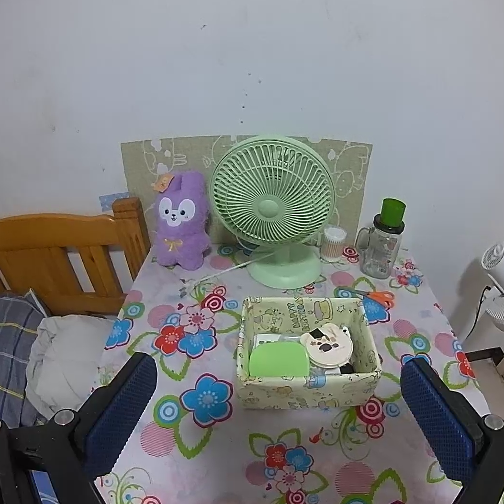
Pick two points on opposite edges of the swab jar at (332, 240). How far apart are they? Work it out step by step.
Physical size ≈ 8.6 cm
Opposite edges: (330, 260), (335, 226)
Size in the image = √((335 − 330)² + (260 − 226)²) = 34 px
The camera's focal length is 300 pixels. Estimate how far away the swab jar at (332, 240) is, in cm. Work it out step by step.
Distance = focal length × physical size ÷ size in the image = 300 × 8.6 ÷ 34 = 75.9 cm
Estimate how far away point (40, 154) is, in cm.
56.8
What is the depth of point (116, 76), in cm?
48.9
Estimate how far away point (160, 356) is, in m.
0.494
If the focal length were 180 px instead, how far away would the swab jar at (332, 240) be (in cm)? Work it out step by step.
Distance = focal length × physical size ÷ size in the image = 180 × 8.6 ÷ 34 = 45.5 cm
